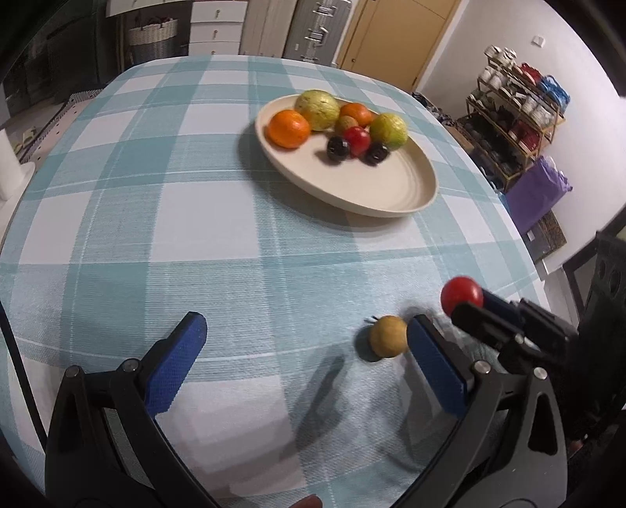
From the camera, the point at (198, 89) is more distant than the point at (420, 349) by 8.0 inches.
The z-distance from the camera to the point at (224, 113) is 10.6 inches.
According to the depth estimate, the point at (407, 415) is 5.3 inches from the camera.
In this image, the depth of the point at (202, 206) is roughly 7.4 inches.
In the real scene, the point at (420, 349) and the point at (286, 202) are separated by 6.4 inches, point to point.
